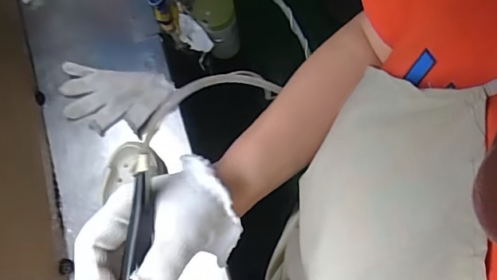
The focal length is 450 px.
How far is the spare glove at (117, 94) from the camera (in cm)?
73.3
